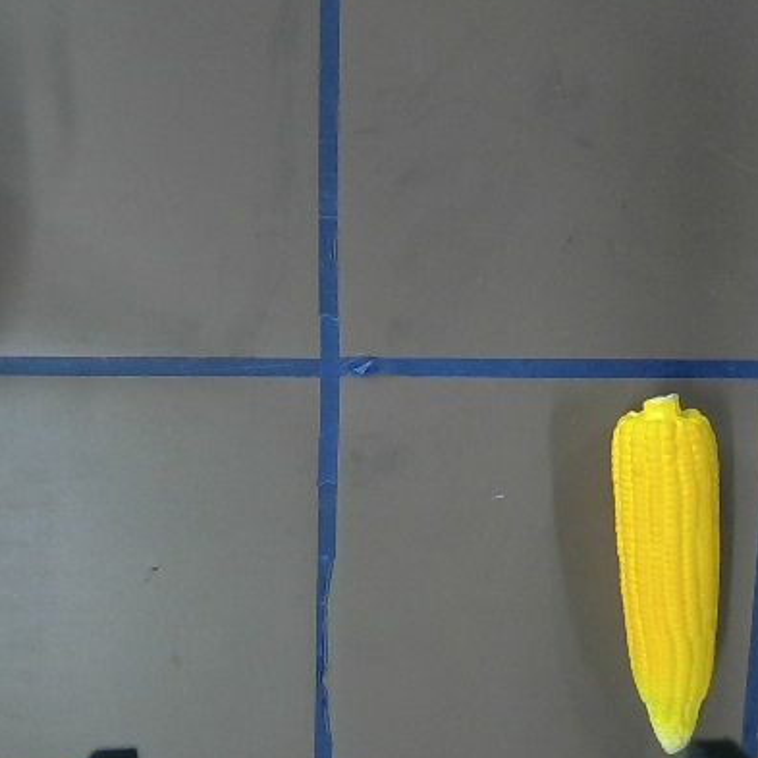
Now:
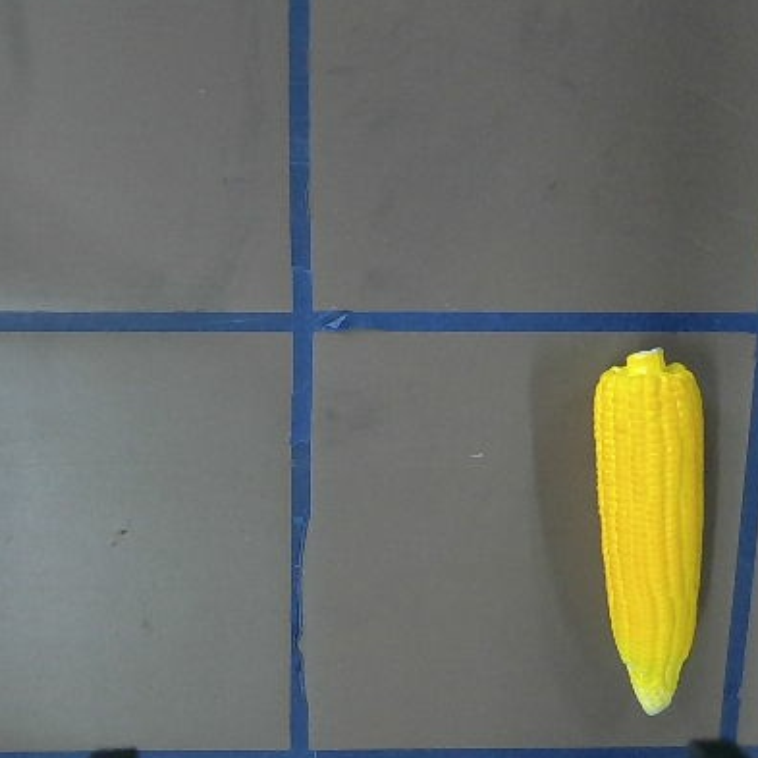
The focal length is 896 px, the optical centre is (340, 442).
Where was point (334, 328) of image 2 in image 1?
[360, 373]
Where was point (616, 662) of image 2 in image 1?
[635, 701]
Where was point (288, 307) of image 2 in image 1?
[316, 353]
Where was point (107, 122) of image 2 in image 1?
[146, 179]
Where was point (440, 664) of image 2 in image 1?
[462, 701]
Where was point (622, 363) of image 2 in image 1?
[638, 408]
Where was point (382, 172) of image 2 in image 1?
[407, 226]
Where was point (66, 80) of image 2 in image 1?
[109, 139]
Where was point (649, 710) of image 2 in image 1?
[668, 749]
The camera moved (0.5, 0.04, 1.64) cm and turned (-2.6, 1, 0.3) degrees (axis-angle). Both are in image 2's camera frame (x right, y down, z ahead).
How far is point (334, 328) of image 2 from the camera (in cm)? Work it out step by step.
In image 1: (360, 373)
Lens distortion: small
With the camera's turn undone = (360, 373) rotated by (2.6, -1, -0.3) degrees = (344, 332)
Parallax in x = 344 - 334 = 10 px
Pixels from centre = 344 - 340 = 4 px
Depth = (focal length * move right - pixels from centre * move ahead) / parallax = (896 * 0.5 - 4 * 1.64) / 10 = (448 - 6.56) / 10 = 441.44 / 10 = 44.1 cm
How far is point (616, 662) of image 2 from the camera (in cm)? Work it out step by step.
In image 1: (635, 701)
Lens distortion: small
With the camera's turn undone = (635, 701) rotated by (2.6, -1, -0.3) degrees = (616, 655)
Parallax in y = 655 - 662 = -7 px, too small to triangulate
Depth: about 48.1 cm
